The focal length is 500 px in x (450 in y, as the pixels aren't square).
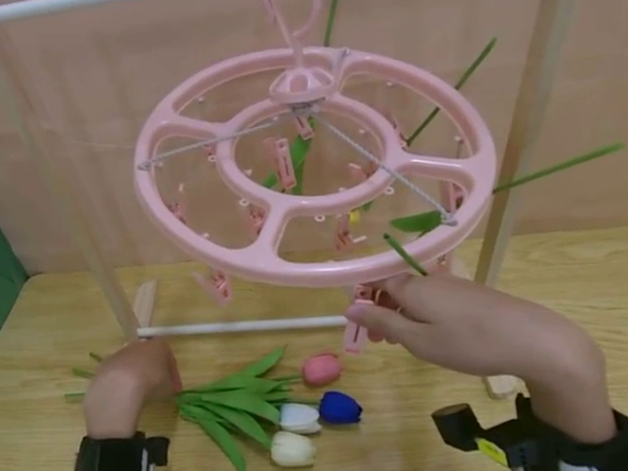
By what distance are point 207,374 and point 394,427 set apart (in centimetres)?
22.4

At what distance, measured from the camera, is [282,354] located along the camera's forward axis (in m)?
0.614

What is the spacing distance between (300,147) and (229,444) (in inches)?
14.48

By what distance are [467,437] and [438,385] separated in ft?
0.876

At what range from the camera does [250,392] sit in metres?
0.540

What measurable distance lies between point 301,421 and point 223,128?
0.332 metres

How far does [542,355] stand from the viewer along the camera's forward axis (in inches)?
11.55

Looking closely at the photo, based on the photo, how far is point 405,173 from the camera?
411mm

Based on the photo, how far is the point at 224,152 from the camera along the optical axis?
42.4 centimetres

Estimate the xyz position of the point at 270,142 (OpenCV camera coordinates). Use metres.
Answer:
(-0.044, -0.102, 0.507)

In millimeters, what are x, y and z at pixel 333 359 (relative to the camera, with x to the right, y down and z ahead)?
(22, 157, 582)

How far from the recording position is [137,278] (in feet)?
2.432

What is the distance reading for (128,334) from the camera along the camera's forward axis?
2.044ft

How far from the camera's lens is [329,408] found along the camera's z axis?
0.532 metres

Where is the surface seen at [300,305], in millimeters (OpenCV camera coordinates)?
(-18, 103, 674)

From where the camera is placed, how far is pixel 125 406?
40.2 centimetres
